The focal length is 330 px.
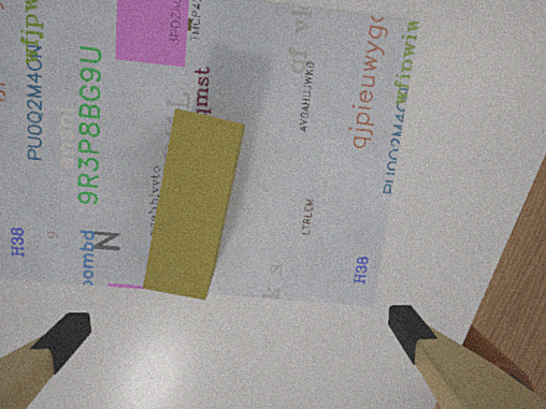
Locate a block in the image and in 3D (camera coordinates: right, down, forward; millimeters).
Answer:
(192, 204), at (-63, 0, 261)

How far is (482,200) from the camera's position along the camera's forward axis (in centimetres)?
33.4

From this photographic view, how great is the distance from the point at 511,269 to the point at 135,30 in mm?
1415

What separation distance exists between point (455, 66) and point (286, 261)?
0.247m

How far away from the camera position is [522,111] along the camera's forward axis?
0.316 meters

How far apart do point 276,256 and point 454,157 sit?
200 millimetres

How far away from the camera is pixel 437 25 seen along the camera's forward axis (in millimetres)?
295

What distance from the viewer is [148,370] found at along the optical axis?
0.358 metres

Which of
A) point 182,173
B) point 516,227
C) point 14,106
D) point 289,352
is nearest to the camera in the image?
point 182,173

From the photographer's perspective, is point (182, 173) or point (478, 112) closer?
point (182, 173)

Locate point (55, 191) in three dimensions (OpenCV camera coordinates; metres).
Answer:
(-0.205, -0.013, 0.311)

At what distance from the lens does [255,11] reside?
284mm

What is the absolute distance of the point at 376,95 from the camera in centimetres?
30.5

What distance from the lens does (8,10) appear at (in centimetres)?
27.5

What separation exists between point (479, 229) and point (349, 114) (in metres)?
0.180

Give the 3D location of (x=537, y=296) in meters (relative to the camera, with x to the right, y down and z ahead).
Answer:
(0.978, 0.339, 1.250)

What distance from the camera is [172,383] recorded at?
1.189ft
